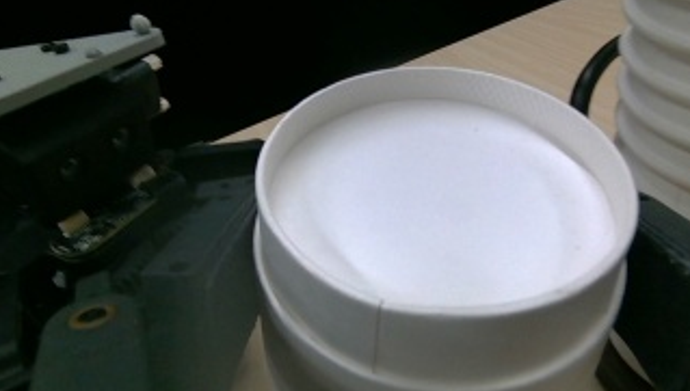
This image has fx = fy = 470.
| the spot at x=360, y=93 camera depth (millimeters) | 93 |
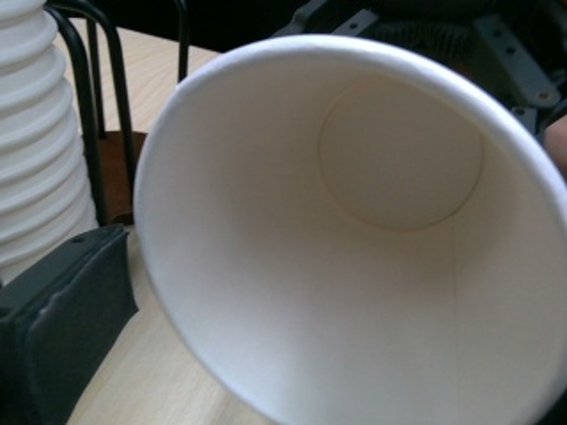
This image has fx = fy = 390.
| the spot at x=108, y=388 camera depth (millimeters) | 166 |
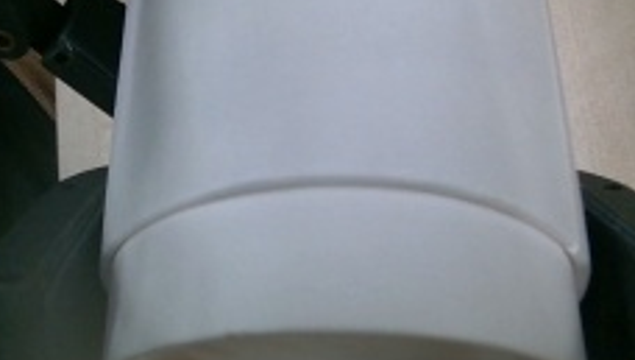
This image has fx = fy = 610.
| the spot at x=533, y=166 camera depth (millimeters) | 65 |
